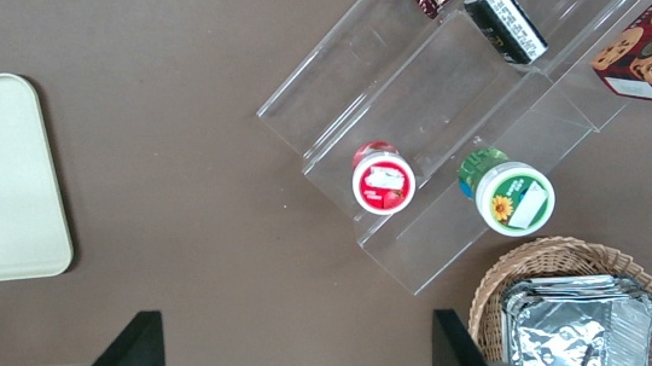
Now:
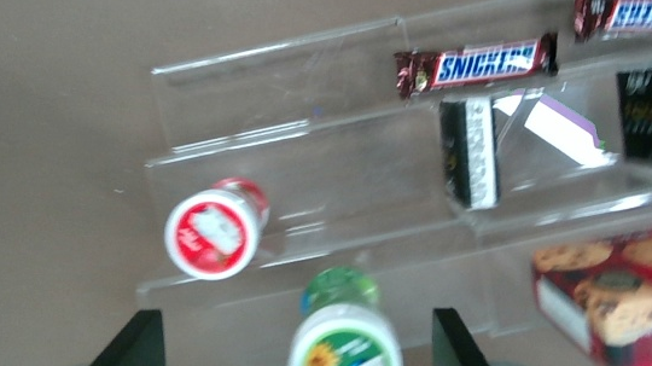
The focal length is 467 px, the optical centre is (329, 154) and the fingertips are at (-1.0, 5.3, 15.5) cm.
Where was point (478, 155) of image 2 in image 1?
[514, 24]
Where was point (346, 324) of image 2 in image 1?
[502, 177]
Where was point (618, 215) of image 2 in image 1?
out of view
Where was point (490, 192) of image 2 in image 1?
[537, 42]
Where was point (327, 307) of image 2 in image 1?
[483, 177]
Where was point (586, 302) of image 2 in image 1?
[641, 71]
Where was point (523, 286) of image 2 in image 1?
[597, 87]
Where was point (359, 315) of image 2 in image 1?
[506, 167]
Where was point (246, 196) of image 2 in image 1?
[383, 149]
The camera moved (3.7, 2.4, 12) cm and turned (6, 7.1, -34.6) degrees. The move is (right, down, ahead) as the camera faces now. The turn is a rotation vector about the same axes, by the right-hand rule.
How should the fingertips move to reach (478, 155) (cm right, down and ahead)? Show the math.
Match in image 1: (514, 24)
Lens distortion: small
With the camera's turn undone = (514, 24) rotated by (-6, -7.1, 34.6) degrees = (476, 181)
Disparity in y = 181 − 155 = 26 px
Pixels from centre = 181 − 154 = 27 px
Depth = (focal length × move down − pixels from centre × move ahead) ÷ disparity = (467 × 2.4 − 27 × 12) ÷ 26 = (1120.8 − 324) ÷ 26 = 796.8 ÷ 26 = 30.6 cm
Right of the camera = (x − centre x) × depth ÷ focal length = (478 − 329) × 30.6 ÷ 467 = 9.8 cm
Down from the camera = (y − centre y) × depth ÷ focal length = (155 − 154) × 30.6 ÷ 467 = 0.1 cm
From the fingertips = (right, down, depth) − fingertips = (9.8, 0.1, 30.6) − (-1.0, 5.3, 15.5) = (10.8, -5.2, 15.1) cm
Would the fingertips close on that exact spot? no
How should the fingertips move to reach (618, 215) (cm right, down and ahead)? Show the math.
Match in image 1: out of view, so can't triangulate
Depth by eye ≈ 31.0 cm
Right of the camera ≈ 19.4 cm
Down from the camera ≈ 4.1 cm
From the fingertips = (right, down, depth) − fingertips = (19.4, 4.1, 31.0) − (-1.0, 5.3, 15.5) = (20.4, -1.2, 15.5) cm
Would the fingertips close on that exact spot? no
